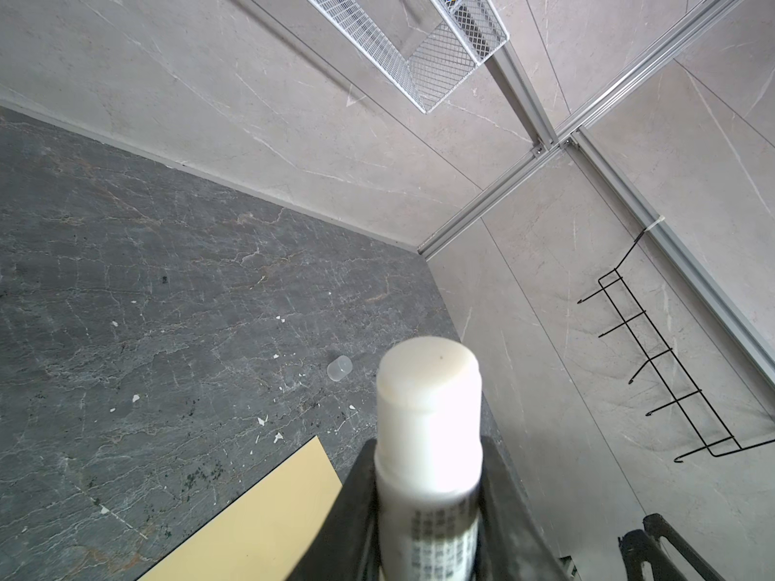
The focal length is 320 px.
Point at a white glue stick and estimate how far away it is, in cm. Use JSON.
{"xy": [428, 382], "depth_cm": 6.5}
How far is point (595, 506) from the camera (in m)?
0.646
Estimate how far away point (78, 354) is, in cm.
26.8
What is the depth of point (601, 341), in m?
0.679
